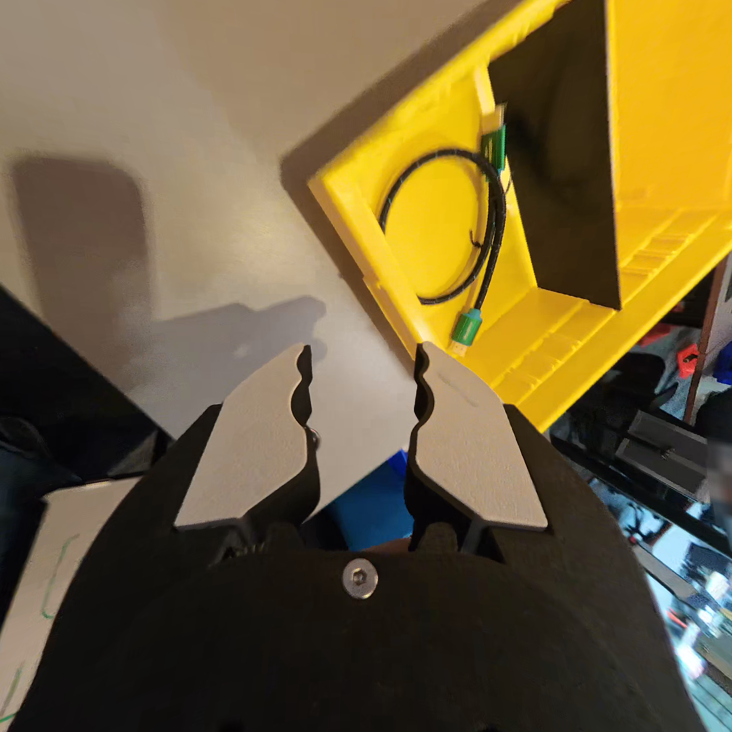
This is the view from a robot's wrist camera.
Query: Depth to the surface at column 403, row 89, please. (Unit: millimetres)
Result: approx. 195 mm
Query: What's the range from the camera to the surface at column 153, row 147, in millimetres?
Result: approx. 155 mm
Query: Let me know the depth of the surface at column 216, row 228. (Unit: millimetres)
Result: approx. 180 mm
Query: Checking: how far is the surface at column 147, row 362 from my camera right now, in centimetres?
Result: approx. 18.9 cm
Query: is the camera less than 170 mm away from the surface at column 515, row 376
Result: no
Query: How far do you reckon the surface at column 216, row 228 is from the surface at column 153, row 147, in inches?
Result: approx. 1.7 in
